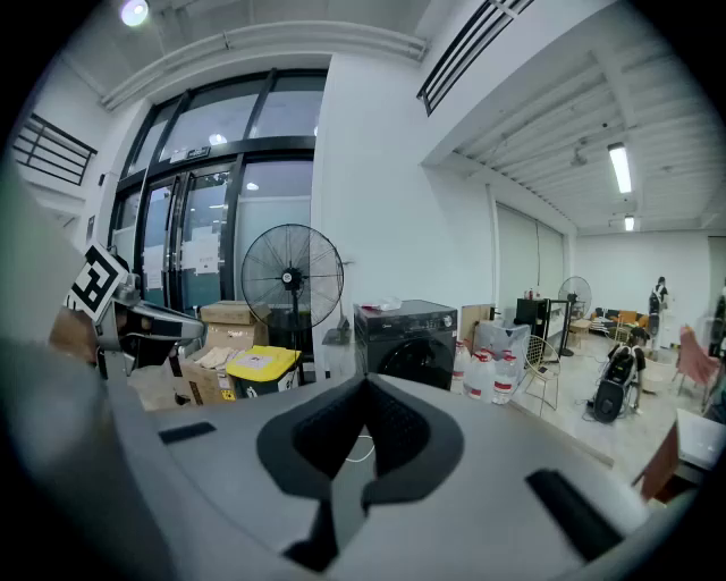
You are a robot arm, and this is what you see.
Tell me the distance from the viewpoint to the surface at column 321, row 254. In feet, please. Answer: roughly 4.7 ft
I want to know how far the surface at column 396, row 221 is from the camera. In feet, please. Answer: roughly 5.6 ft
Does the surface at column 475, row 267 lie beyond 3 ft of the camera? Yes or no? Answer: yes
Pick the farther one: the surface at column 450, row 145 or the surface at column 278, row 385. Answer: the surface at column 450, row 145
